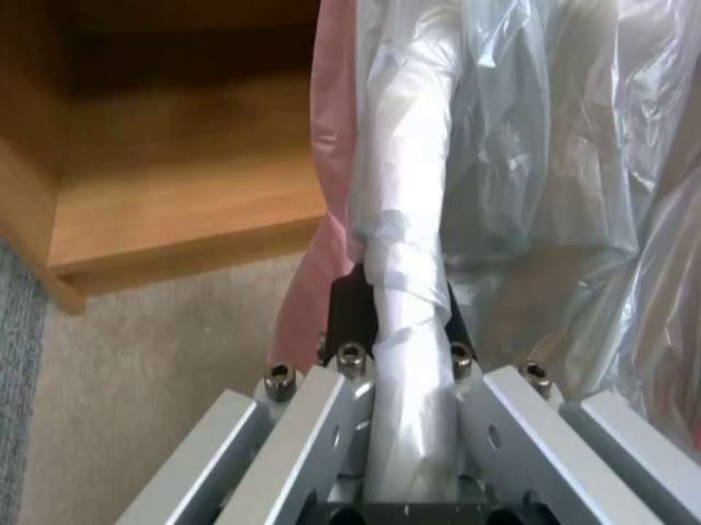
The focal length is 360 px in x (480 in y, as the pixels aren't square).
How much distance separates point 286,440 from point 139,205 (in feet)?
1.282

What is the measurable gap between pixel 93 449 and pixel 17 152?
0.220 metres

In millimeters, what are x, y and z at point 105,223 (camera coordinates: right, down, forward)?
(-259, -29, 374)

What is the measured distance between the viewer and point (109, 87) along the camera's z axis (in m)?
0.459

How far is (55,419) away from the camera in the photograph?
1.170 feet

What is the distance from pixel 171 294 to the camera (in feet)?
1.399

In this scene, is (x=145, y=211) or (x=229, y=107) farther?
(x=229, y=107)

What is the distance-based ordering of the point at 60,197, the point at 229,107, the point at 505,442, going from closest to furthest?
1. the point at 505,442
2. the point at 60,197
3. the point at 229,107

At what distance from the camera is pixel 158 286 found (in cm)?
42.7

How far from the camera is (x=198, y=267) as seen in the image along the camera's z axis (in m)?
0.432

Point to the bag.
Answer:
(410,219)

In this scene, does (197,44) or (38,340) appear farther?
(197,44)

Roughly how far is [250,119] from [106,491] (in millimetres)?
344

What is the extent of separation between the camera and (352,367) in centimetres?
10.0

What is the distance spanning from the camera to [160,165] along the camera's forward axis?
1.363 feet

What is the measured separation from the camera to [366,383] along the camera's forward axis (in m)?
0.098

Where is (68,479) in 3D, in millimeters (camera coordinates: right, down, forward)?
(-268, 156, 336)

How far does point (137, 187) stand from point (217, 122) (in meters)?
0.115
